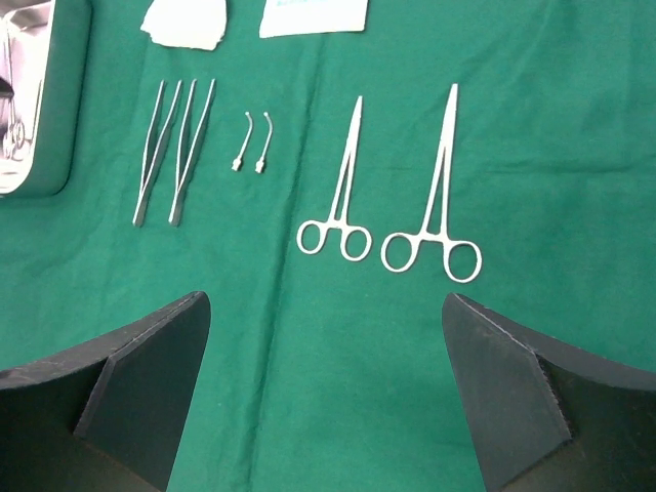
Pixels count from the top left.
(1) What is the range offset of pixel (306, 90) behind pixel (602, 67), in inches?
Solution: Roughly 2.7 in.
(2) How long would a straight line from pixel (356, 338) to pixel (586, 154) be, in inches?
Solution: Roughly 7.7 in.
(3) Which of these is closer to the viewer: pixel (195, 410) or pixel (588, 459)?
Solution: Pixel (588, 459).
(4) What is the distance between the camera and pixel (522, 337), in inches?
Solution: Roughly 3.7 in.
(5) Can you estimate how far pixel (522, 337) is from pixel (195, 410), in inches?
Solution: Roughly 11.6 in.
